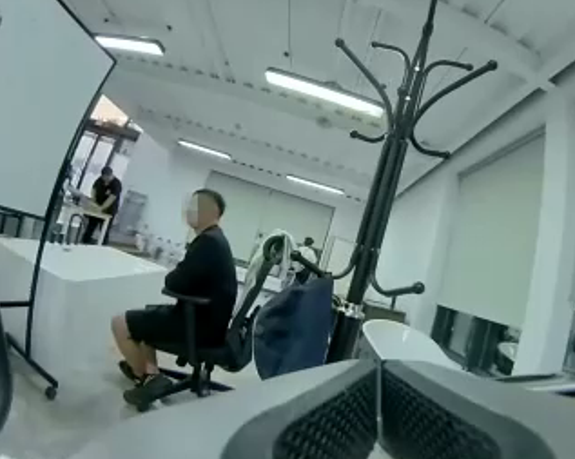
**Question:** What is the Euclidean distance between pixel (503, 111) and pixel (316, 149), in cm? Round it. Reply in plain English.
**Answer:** From pixel (503, 111) to pixel (316, 149) it is 327cm.

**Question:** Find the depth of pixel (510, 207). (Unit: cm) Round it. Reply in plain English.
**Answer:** The estimated depth of pixel (510, 207) from the camera is 186cm.

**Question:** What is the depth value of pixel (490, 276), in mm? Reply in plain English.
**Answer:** The estimated depth of pixel (490, 276) from the camera is 1939mm.

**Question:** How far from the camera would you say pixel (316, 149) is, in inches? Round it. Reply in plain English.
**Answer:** Pixel (316, 149) lies at roughly 187in from the camera.

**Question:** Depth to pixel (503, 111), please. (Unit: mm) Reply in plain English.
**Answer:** Looking through the camera, pixel (503, 111) is about 1790mm away.

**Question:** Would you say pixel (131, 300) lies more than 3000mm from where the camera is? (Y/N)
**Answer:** N

